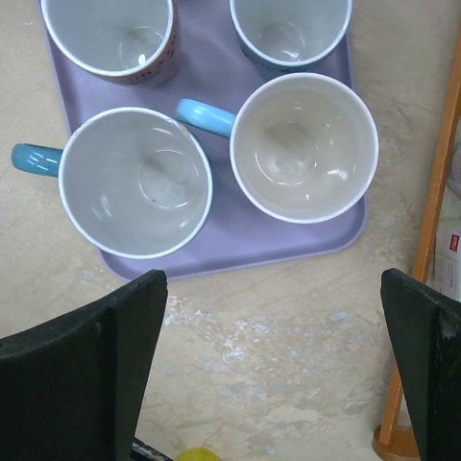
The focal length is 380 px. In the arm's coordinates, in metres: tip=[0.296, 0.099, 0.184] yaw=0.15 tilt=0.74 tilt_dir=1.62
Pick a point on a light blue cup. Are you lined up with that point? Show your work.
Light blue cup: at (287, 36)
Spot straight below the gripper: (255, 223)
Offset right in the image ~ 0.025 m
Offset up in the image ~ 0.147 m
Image right, in the arm's axes = (cos(yaw), sin(yaw)) = (cos(0.15), sin(0.15)) = (0.989, 0.149)
Image up, in the arm's axes = (-sin(yaw), cos(yaw)) = (-0.149, 0.989)
Move = offset right * image right + offset up * image up = 0.025 * (0.989, 0.149) + 0.147 * (-0.149, 0.989) = (0.003, 0.149) m
New position = tip + move = (0.296, 0.099) + (0.003, 0.149) = (0.299, 0.248) m
Distance to move = sqrt(0.003**2 + 0.149**2) = 0.149 m
Lined up (within 0.02 m)? 0.149 >= 0.02, so no
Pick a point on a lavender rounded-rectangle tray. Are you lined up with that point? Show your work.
Lavender rounded-rectangle tray: at (238, 235)
Spot straight below the gripper: (255, 223)
Offset right in the image ~ -0.015 m
Offset up in the image ~ -0.011 m
Image right, in the arm's axes = (cos(yaw), sin(yaw)) = (cos(0.15), sin(0.15)) = (0.989, 0.149)
Image up, in the arm's axes = (-sin(yaw), cos(yaw)) = (-0.149, 0.989)
Move = offset right * image right + offset up * image up = -0.015 * (0.989, 0.149) + (-0.011) * (-0.149, 0.989) = (-0.013, -0.013) m
New position = tip + move = (0.296, 0.099) + (-0.013, -0.013) = (0.283, 0.086) m
Distance to move = sqrt((-0.013)**2 + (-0.013)**2) = 0.018 m
Lined up (within 0.02 m)? 0.018 < 0.02, so yes
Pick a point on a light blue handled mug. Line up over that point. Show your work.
Light blue handled mug: at (303, 136)
Spot straight below the gripper: (255, 223)
Offset right in the image ~ 0.038 m
Offset up in the image ~ 0.069 m
Image right, in the arm's axes = (cos(yaw), sin(yaw)) = (cos(0.15), sin(0.15)) = (0.989, 0.149)
Image up, in the arm's axes = (-sin(yaw), cos(yaw)) = (-0.149, 0.989)
Move = offset right * image right + offset up * image up = 0.038 * (0.989, 0.149) + 0.069 * (-0.149, 0.989) = (0.027, 0.074) m
New position = tip + move = (0.296, 0.099) + (0.027, 0.074) = (0.323, 0.173) m
Distance to move = sqrt(0.027**2 + 0.074**2) = 0.079 m
Lined up before moving (within 0.02 m)? 0.079 >= 0.02, so no
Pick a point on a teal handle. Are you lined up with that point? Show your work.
Teal handle: at (30, 157)
Spot straight below the gripper: (255, 223)
Offset right in the image ~ -0.129 m
Offset up in the image ~ 0.049 m
Image right, in the arm's axes = (cos(yaw), sin(yaw)) = (cos(0.15), sin(0.15)) = (0.989, 0.149)
Image up, in the arm's axes = (-sin(yaw), cos(yaw)) = (-0.149, 0.989)
Move = offset right * image right + offset up * image up = -0.129 * (0.989, 0.149) + 0.049 * (-0.149, 0.989) = (-0.135, 0.029) m
New position = tip + move = (0.296, 0.099) + (-0.135, 0.029) = (0.161, 0.128) m
Distance to move = sqrt((-0.135)**2 + 0.029**2) = 0.138 m
Lined up (within 0.02 m)? 0.138 >= 0.02, so no
